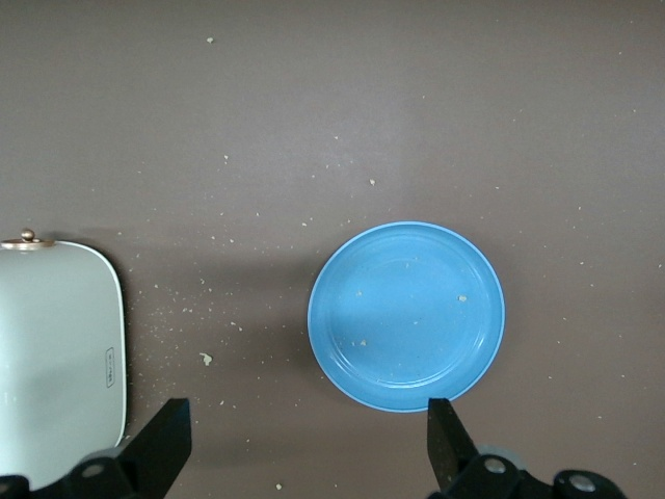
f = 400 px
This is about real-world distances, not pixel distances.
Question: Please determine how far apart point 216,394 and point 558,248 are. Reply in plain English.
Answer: Around 15.7 in.

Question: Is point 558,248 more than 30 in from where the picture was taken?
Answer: Nope

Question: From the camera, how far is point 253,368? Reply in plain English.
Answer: I'd say 17.0 in.

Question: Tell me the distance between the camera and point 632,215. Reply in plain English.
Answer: About 16.7 in.

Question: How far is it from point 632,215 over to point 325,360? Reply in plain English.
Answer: Somewhere around 14.1 in.

